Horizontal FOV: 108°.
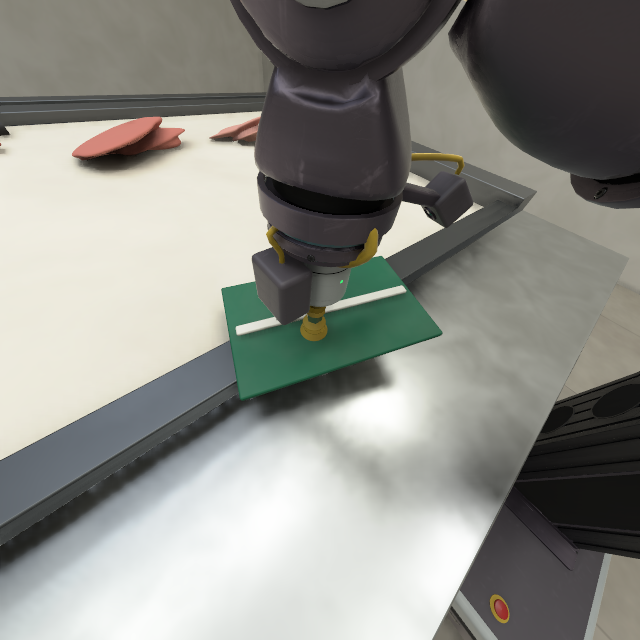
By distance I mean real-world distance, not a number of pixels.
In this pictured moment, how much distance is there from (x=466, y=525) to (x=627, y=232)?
2941 mm

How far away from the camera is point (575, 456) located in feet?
1.821

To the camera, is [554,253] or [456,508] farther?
[554,253]

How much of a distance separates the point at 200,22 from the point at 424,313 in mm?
5421

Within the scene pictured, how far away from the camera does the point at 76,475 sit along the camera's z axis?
0.140 meters

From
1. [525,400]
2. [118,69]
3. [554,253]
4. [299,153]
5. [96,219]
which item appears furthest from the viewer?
[118,69]

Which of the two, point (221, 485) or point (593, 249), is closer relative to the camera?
point (221, 485)

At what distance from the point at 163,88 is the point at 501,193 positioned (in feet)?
16.712

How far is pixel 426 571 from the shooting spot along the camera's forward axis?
172 millimetres

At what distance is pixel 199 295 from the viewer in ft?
0.865

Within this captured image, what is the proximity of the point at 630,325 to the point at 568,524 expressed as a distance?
1.925 m

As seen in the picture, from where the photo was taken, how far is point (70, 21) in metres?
2.633

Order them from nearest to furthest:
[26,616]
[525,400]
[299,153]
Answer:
1. [299,153]
2. [26,616]
3. [525,400]

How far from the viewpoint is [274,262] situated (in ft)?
0.411

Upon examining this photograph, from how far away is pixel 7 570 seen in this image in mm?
153

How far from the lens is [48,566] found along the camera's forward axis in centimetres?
15.6

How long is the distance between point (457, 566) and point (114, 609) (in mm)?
238

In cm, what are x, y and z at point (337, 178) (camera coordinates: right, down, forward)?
(0.6, -5.0, 8.1)

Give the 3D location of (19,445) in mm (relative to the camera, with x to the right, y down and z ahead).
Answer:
(-214, 89, 164)

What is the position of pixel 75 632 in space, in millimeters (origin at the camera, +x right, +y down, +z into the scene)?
(-150, 192, 141)

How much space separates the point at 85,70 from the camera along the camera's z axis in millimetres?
2900

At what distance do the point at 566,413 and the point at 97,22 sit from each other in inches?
215.08

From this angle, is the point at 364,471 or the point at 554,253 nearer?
the point at 364,471
